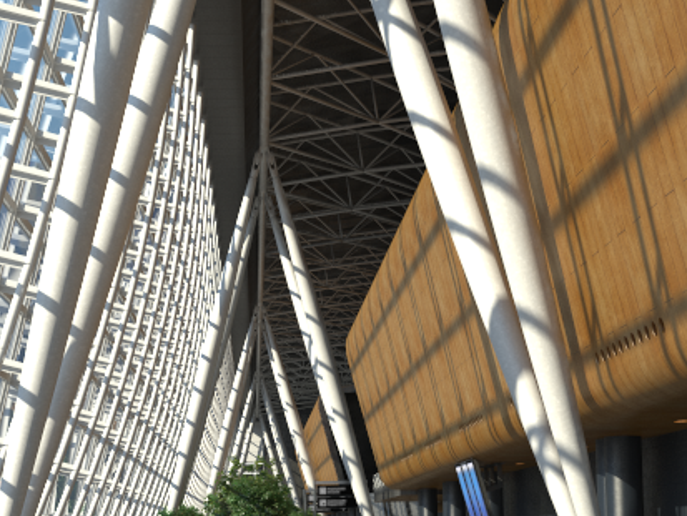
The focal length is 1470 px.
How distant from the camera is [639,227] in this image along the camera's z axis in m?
14.4

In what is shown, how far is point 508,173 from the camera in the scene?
17.5m

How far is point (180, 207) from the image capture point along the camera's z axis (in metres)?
40.9

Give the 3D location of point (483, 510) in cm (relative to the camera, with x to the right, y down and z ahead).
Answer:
(278, 498, 2874)

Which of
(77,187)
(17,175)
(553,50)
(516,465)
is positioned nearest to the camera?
(553,50)

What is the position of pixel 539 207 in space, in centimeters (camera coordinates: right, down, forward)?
(238, -59, 1805)

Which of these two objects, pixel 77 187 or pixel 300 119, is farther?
pixel 300 119

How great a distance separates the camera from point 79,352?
19289 mm

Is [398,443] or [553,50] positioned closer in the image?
[553,50]

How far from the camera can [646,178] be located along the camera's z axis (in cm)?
1390

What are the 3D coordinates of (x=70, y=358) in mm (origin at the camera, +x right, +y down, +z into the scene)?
(-3586, 1320, 19218)

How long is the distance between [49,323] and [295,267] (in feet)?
107

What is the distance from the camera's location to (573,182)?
1635 centimetres

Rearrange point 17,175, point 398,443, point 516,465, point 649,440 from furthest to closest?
point 398,443 → point 516,465 → point 649,440 → point 17,175

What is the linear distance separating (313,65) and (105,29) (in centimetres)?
3232

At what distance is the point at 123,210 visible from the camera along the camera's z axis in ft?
65.9

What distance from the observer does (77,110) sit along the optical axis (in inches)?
679

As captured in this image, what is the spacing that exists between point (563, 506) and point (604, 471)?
303 centimetres

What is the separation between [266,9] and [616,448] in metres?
18.9

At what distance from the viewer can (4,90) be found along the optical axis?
1945 cm

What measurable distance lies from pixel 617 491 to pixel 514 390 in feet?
9.35

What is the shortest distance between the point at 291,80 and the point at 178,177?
15.6m

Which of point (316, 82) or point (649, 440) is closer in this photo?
point (649, 440)
